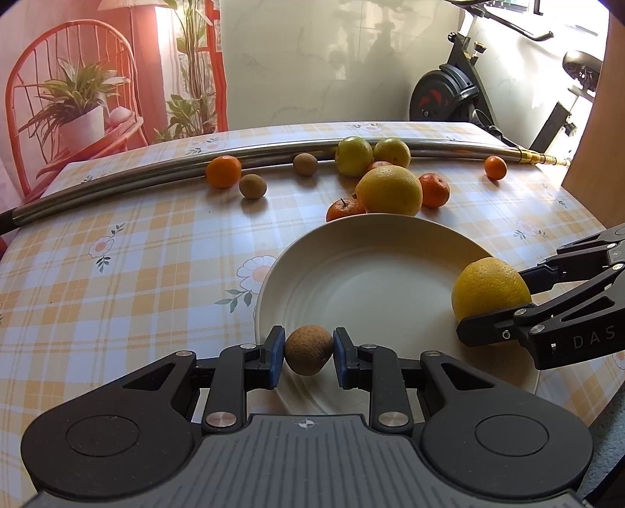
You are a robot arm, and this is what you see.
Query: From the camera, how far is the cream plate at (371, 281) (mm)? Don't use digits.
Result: two hundred eighteen millimetres
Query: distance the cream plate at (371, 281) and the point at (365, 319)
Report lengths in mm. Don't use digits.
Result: thirty-four millimetres
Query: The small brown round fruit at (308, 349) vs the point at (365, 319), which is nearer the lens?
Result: the small brown round fruit at (308, 349)
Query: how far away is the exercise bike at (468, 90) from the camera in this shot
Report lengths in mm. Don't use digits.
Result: eight hundred ninety-six millimetres
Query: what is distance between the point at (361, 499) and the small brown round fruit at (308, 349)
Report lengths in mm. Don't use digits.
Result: ninety-nine millimetres
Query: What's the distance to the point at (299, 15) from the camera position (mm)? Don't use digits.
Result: nine hundred sixty-seven millimetres
